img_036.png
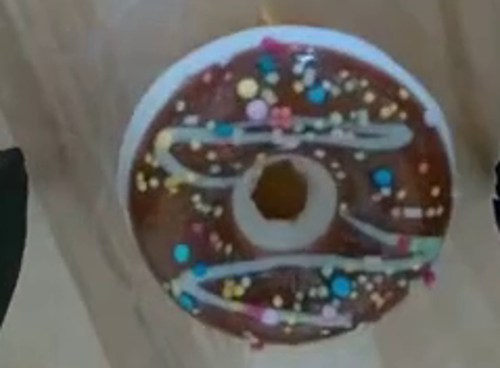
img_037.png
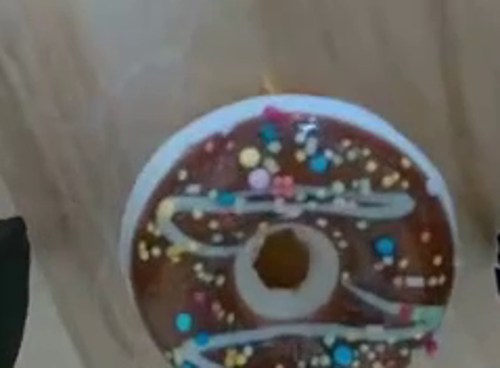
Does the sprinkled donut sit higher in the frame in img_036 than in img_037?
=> Yes
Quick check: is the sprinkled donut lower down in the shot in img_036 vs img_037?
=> No
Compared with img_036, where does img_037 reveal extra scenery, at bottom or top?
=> Top
